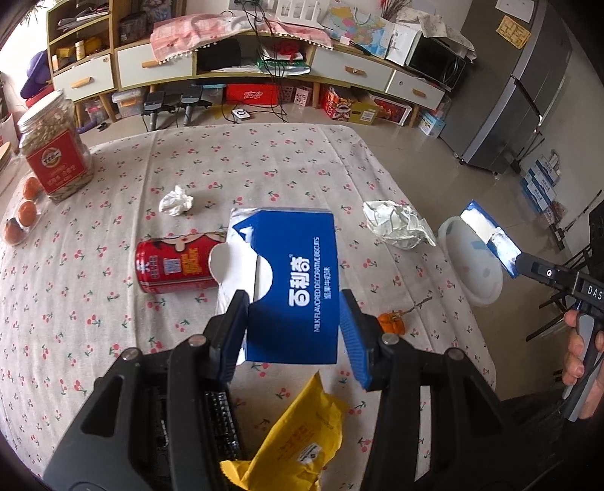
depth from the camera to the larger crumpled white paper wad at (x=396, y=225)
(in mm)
252 mm
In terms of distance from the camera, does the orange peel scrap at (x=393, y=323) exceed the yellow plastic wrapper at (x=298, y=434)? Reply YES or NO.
YES
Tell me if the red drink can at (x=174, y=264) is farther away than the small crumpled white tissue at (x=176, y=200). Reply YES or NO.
NO
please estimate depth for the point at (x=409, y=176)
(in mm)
979 mm
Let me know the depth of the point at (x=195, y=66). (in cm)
75.6 cm
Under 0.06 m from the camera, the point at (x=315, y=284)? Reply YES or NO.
NO
